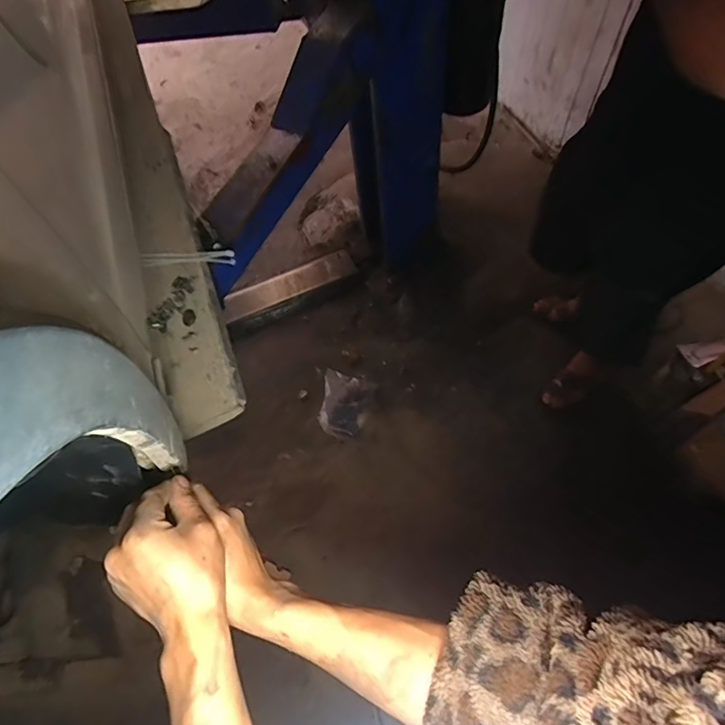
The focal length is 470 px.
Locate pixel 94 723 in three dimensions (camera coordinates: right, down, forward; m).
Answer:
(-0.751, 1.013, 1.309)

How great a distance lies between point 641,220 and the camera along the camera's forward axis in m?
1.232

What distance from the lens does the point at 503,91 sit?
7.599ft

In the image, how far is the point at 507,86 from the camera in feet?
7.522

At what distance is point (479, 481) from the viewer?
1624 millimetres

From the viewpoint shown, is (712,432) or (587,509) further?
(587,509)

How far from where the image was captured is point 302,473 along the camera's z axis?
1.585 metres

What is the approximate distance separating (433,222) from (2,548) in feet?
5.484

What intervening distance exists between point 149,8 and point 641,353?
1663 millimetres

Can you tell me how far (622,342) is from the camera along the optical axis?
3.922 ft

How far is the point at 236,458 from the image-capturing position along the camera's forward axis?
5.375ft

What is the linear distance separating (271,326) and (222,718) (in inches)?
65.20

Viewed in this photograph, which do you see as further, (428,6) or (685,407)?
(685,407)

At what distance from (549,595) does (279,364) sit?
1550 mm

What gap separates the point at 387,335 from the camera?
183.0 cm

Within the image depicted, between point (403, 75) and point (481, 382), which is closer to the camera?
point (403, 75)

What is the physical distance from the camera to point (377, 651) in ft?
1.193

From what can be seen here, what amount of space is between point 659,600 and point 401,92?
168.1 centimetres

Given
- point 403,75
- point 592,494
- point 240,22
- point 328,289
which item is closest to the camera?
point 403,75

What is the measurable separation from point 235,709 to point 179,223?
738mm

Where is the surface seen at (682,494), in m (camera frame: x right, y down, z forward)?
(0.954, 0.394, 1.391)

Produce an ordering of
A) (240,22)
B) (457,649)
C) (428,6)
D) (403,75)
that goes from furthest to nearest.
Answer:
(240,22) > (403,75) > (428,6) > (457,649)

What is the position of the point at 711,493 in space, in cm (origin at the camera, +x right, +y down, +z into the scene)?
(99.9, 37.6, 133.6)
